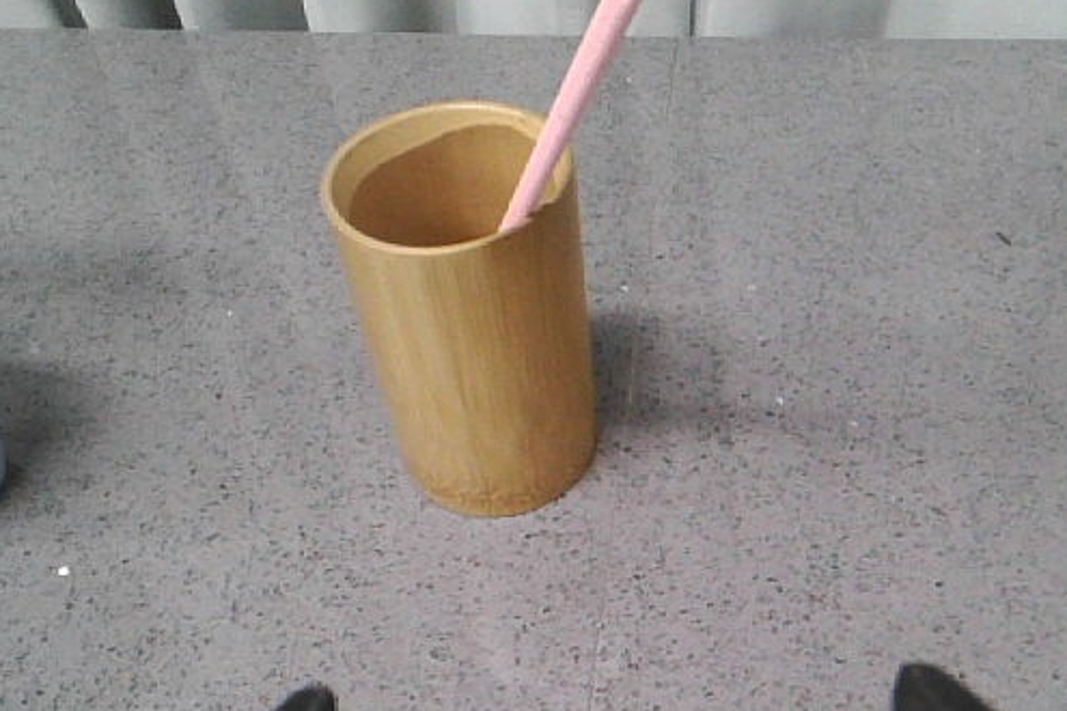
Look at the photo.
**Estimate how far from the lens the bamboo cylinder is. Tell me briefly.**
Looks like 32.5 cm.

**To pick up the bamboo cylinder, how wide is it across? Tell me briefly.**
About 7.4 cm, judging by the image.

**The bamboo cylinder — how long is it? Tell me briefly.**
14.6 cm or so.

